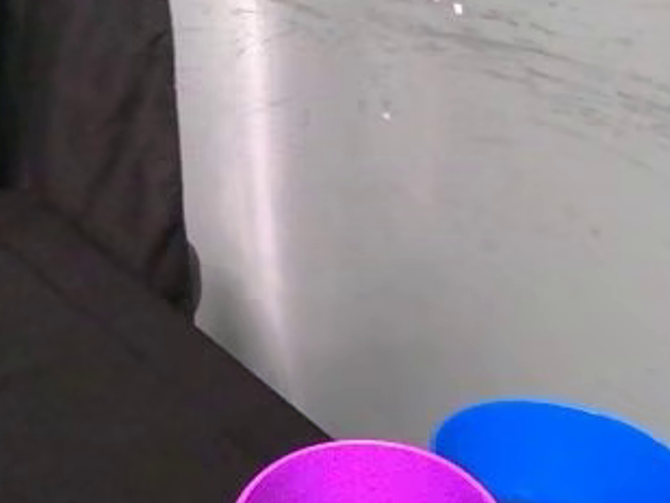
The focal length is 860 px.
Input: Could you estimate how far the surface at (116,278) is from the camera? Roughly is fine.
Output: Depth: 26 inches.
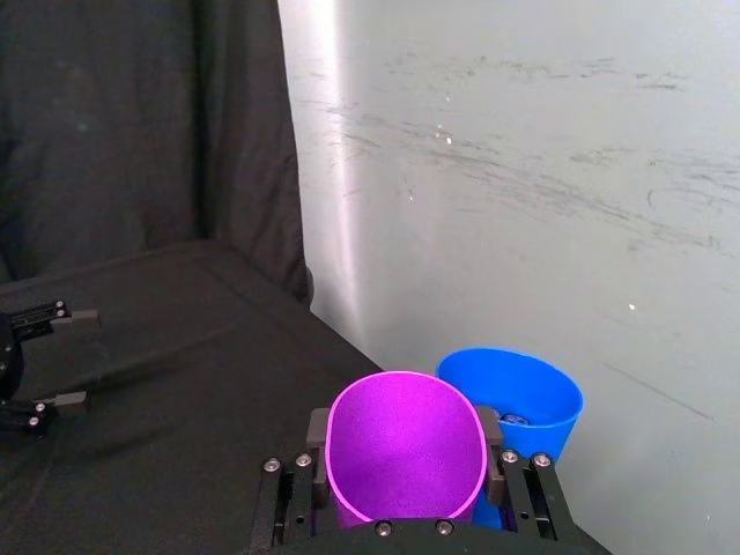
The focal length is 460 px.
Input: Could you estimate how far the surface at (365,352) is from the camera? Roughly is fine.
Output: Depth: 45 inches.
